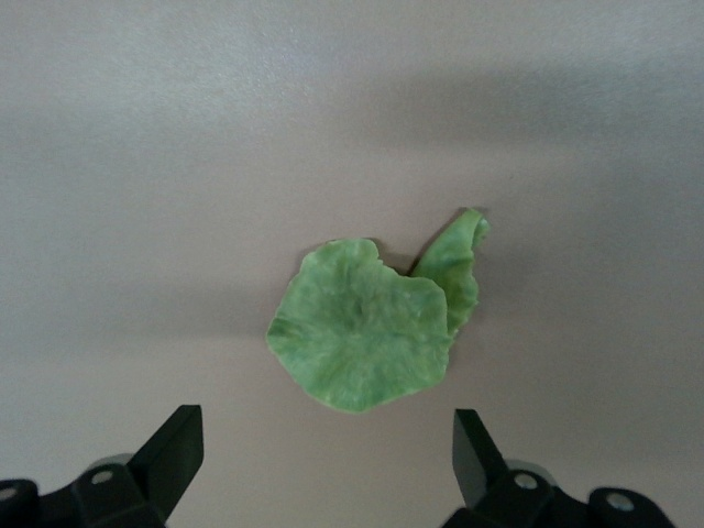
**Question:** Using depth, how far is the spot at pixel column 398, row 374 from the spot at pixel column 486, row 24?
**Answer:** About 0.189 metres, straight-line.

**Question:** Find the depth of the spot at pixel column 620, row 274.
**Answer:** Roughly 0.235 metres from the viewpoint.

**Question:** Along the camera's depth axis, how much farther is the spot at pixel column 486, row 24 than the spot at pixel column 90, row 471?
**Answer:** My estimate is 0.086 metres.

